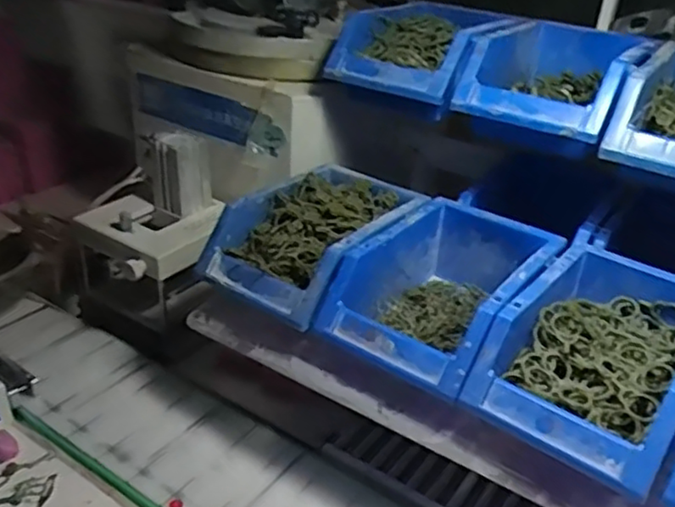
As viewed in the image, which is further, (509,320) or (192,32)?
(192,32)

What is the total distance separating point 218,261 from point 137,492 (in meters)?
0.19

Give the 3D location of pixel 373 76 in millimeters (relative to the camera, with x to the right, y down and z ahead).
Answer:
(32, -157, 586)

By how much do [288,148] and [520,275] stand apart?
0.933ft

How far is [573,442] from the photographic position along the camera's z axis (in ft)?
1.31

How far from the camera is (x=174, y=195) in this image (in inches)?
26.84

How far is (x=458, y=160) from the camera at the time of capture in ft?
2.69

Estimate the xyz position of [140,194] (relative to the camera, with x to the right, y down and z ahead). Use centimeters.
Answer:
(-21.7, -6.6, 73.4)

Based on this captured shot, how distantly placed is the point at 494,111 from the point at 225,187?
31.3 cm

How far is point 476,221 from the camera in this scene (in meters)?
0.57

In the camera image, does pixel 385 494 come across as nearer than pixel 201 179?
Yes

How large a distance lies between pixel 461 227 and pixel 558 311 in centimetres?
13.0

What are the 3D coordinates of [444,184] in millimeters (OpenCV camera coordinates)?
(137, -88, 839)

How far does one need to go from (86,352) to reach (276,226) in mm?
254

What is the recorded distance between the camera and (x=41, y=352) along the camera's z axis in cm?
66.4

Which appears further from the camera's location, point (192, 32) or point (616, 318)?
point (192, 32)

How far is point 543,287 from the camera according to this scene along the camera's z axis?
1.549ft

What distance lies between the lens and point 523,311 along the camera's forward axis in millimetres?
446

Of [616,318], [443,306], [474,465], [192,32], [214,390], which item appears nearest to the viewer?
[474,465]

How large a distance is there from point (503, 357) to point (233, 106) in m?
0.40

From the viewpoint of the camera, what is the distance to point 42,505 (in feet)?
1.68

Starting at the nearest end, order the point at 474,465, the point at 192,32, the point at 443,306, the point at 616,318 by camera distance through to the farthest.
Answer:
the point at 474,465
the point at 616,318
the point at 443,306
the point at 192,32

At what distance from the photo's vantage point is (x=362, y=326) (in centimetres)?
48.2
